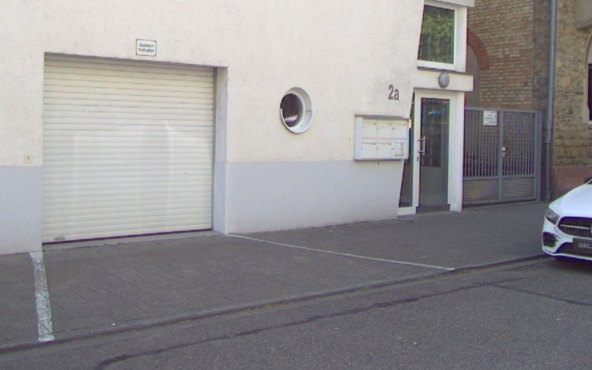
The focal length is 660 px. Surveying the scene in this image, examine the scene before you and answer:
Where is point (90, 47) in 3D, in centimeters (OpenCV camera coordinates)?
(-254, -163, 778)

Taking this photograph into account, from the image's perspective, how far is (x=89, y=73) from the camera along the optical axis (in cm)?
813

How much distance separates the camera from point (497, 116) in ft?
52.9

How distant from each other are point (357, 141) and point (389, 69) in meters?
1.48

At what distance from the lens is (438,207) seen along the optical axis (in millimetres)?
12775

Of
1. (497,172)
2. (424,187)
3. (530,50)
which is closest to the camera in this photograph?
(424,187)

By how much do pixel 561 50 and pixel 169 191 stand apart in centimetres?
1026

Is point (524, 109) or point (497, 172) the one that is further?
point (524, 109)

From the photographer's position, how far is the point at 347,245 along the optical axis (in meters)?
8.90

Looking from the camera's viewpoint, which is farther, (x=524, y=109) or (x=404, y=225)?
(x=524, y=109)

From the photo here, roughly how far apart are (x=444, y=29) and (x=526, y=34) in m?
3.22

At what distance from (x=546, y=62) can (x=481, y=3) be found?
2163 mm

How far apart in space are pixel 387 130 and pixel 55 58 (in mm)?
5846

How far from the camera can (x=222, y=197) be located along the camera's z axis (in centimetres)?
938

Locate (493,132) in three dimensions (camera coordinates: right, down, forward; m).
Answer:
(3.99, -1.06, 14.35)

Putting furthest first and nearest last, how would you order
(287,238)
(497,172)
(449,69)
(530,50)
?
1. (530,50)
2. (497,172)
3. (449,69)
4. (287,238)

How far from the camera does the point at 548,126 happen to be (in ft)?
50.3

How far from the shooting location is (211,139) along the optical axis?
31.2 feet

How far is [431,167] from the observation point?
1338 centimetres

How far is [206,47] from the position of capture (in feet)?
29.4

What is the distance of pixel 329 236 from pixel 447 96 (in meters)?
4.75

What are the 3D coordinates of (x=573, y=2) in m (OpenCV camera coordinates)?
(6.08, -3.95, 15.54)

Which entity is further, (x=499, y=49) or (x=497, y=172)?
(x=499, y=49)
